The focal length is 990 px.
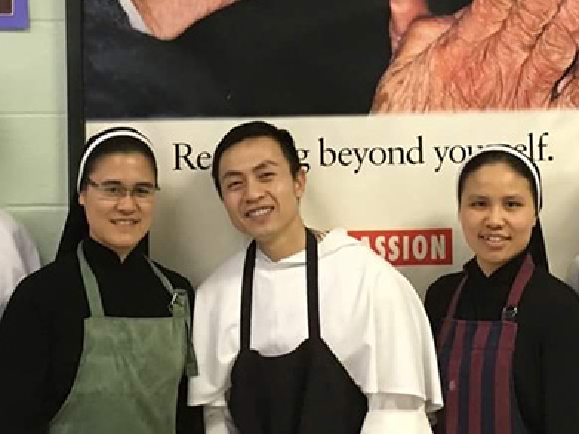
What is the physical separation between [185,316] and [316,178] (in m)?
0.44

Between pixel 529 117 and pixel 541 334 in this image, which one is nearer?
pixel 541 334

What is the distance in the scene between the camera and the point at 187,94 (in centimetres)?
205

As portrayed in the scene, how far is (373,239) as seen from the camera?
2.07 m

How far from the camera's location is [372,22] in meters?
2.05

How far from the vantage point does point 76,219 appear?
1844 millimetres

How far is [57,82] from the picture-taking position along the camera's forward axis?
2086 millimetres

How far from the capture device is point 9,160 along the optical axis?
2.09 m

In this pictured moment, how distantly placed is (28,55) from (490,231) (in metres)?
1.03

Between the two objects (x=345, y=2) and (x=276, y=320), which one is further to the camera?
(x=345, y=2)

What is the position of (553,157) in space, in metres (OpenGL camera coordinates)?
(0.55, 0.12, -2.05)

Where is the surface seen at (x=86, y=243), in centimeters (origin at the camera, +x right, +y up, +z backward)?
(-36, -5, -179)

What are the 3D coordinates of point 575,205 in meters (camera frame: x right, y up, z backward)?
(0.60, 0.03, -2.06)

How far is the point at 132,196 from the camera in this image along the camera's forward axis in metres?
1.74

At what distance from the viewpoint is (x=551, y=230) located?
2.06 m

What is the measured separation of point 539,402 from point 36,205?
109cm

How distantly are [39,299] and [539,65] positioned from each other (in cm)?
110

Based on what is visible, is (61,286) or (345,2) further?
(345,2)

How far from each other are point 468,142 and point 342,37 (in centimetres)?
34

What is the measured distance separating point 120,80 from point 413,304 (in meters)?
0.78

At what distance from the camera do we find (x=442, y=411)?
176 cm
